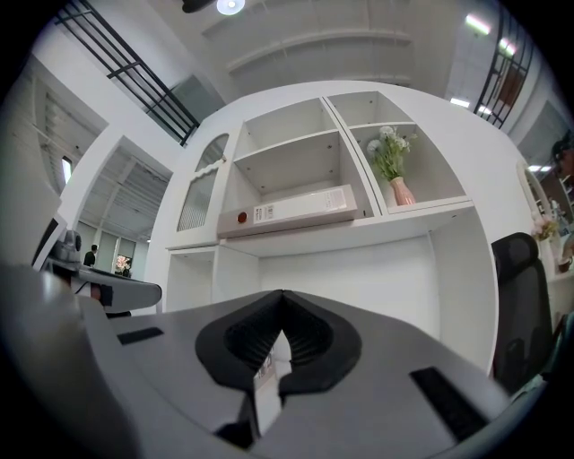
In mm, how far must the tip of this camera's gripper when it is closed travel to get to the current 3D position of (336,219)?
199

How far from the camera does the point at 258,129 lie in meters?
0.629

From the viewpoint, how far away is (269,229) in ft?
0.977

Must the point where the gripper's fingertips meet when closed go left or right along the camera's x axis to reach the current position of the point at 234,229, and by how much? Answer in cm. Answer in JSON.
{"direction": "left", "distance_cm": 11.3}

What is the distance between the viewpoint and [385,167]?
13.82 inches

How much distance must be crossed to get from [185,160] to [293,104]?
1580mm

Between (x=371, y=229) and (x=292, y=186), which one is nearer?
(x=371, y=229)

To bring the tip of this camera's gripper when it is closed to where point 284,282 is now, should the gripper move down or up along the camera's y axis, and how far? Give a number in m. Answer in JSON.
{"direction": "down", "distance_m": 0.164}

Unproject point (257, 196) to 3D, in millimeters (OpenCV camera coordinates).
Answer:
(-135, -146, 639)

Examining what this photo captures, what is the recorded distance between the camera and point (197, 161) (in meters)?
0.575

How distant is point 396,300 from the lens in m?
0.355

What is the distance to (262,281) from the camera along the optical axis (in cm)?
53.2

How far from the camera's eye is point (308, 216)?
0.254m

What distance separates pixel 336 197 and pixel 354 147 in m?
0.210

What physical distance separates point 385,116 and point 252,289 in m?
0.946

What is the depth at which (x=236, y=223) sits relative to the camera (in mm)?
308

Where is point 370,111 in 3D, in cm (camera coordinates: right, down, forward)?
(43.4, -59.0, 49.9)

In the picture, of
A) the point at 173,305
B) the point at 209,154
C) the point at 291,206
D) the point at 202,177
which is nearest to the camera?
the point at 291,206

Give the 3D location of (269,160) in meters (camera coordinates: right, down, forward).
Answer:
(-0.062, -0.251, 0.484)

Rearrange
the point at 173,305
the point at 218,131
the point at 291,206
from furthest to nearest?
the point at 218,131 > the point at 173,305 > the point at 291,206

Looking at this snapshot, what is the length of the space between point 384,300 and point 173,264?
0.778 meters

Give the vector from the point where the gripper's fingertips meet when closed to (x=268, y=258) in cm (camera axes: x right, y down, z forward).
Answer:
(-6.5, 8.0, 45.3)

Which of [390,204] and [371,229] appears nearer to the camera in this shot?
[371,229]

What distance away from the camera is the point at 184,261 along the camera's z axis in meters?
0.473

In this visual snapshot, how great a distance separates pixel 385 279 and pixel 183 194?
0.863 metres

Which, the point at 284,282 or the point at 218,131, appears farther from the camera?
the point at 218,131

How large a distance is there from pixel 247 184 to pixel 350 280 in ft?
1.806
